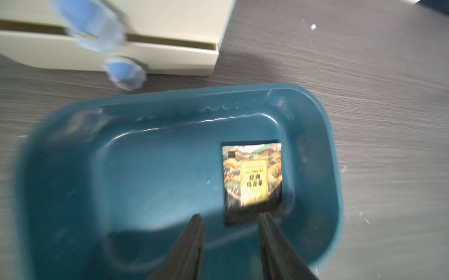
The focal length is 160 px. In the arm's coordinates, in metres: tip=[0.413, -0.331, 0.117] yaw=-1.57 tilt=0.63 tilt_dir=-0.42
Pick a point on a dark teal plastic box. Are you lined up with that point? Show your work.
Dark teal plastic box: at (316, 182)
Going straight down, the gripper lands at: (205, 191)
Error right in the picture ~ 0.121 m
Error up in the picture ~ 0.009 m
Picture right, in the arm's axes = (cos(yaw), sin(yaw)) = (cos(-1.57), sin(-1.57)) = (0.001, -1.000)
Picture up, in the arm's axes = (-sin(yaw), cos(yaw)) = (1.000, 0.001)
Move = error right * picture right + error up * picture up = 0.121 * (0.001, -1.000) + 0.009 * (1.000, 0.001) = (0.009, -0.121) m
Target = tip + move = (0.413, -0.331) + (0.009, -0.121) = (0.422, -0.452) m
Length of the move = sqrt(0.009**2 + (-0.121)**2) = 0.121 m
Lined up (within 0.02 m)? 0.121 >= 0.02, so no
